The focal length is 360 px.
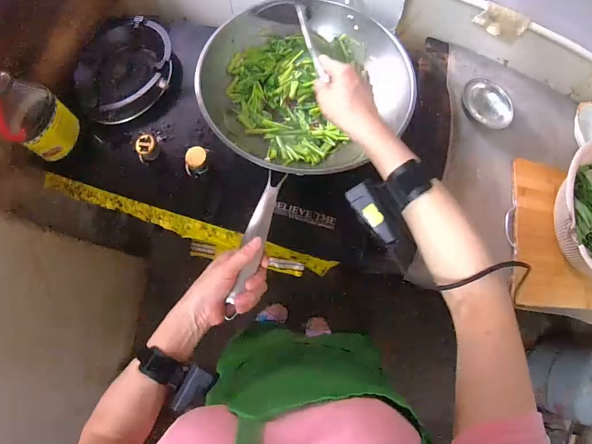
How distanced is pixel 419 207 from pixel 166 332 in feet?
1.00

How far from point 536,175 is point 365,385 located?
1.680 ft

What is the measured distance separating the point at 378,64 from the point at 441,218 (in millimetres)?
356

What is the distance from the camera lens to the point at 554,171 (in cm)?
59.1

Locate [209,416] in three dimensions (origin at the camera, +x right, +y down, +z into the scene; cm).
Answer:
(-6.5, 15.5, 24.4)

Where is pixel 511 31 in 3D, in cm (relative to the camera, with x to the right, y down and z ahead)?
(43.6, -36.4, 52.7)

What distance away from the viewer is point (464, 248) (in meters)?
0.33

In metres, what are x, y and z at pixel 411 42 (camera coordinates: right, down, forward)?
(0.267, -0.397, 0.690)

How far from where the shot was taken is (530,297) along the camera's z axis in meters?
0.55

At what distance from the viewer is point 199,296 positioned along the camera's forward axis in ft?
1.31

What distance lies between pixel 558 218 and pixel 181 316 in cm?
62.9

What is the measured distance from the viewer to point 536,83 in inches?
26.34

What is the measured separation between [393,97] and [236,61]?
0.28m

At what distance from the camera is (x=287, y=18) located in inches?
22.62

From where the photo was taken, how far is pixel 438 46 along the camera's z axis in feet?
2.20

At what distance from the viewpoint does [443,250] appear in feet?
1.07

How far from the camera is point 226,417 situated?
9.59 inches
